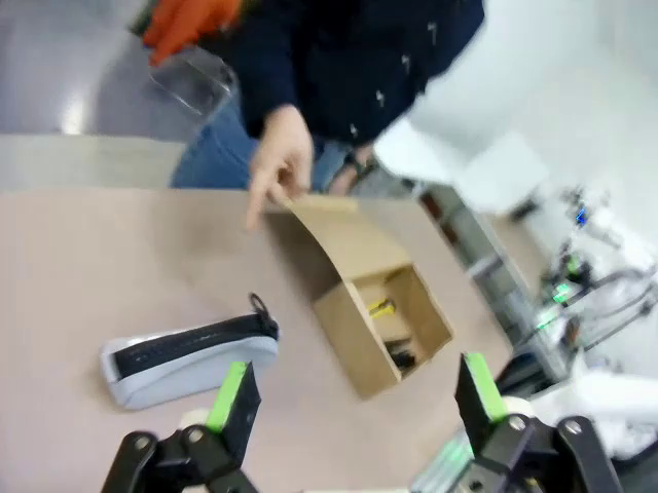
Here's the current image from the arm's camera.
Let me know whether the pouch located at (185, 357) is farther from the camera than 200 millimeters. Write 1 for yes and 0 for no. 1
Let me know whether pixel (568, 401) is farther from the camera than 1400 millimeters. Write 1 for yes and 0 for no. 0
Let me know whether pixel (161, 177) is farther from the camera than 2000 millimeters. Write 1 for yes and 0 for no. 0
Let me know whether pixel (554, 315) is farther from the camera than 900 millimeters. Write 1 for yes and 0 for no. 1
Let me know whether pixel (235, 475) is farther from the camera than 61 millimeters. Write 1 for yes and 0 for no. 1
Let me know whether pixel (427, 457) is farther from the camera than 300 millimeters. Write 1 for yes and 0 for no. 1
